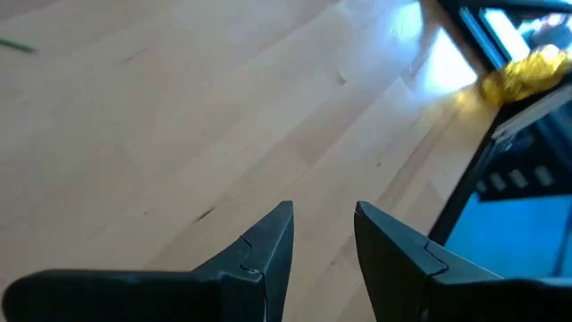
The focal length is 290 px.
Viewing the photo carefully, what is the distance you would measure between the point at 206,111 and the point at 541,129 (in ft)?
2.087

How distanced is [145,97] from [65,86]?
0.064 meters

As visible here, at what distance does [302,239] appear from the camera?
32.6 centimetres

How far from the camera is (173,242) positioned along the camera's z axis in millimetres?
269

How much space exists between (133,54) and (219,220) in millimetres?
185

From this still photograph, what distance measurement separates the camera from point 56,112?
24.7 cm

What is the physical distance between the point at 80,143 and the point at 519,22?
71.6 cm

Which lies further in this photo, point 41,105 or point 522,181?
point 522,181

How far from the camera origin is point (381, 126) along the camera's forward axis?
1.350 feet

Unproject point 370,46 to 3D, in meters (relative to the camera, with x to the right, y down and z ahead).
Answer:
(0.123, -0.177, 0.433)

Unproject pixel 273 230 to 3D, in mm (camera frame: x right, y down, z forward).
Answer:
(-4, 18, 79)

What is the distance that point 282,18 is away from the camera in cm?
37.1

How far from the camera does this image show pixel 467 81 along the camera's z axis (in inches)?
20.78

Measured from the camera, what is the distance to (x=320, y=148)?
35.9cm

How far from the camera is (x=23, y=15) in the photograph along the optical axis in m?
0.250

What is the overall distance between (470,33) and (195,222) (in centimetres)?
58.9

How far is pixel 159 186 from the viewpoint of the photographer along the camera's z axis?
0.272 meters

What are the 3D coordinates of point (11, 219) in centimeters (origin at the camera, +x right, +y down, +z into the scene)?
(-21.5, 4.3, 22.2)

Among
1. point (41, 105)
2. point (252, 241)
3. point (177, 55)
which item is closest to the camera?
point (252, 241)

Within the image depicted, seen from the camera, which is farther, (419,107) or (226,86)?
(419,107)

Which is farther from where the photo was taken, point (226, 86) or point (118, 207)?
point (226, 86)

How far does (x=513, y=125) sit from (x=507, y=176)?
0.178 meters

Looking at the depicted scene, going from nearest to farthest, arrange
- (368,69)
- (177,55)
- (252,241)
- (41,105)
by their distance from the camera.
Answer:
(252,241) → (41,105) → (177,55) → (368,69)
